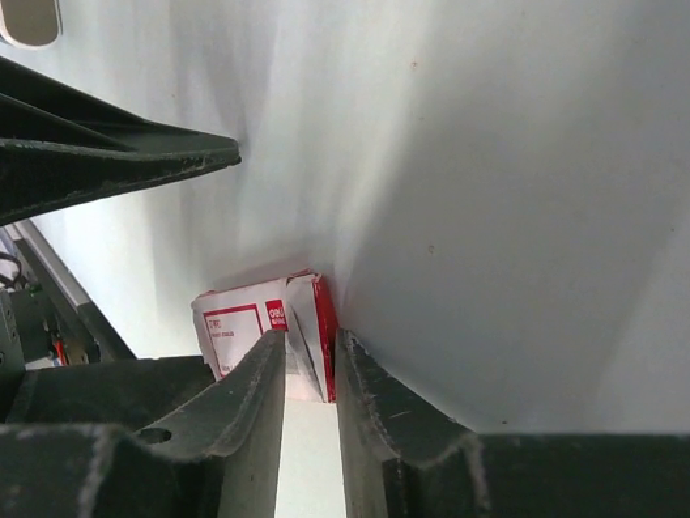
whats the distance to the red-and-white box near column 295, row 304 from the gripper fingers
0.4 in.
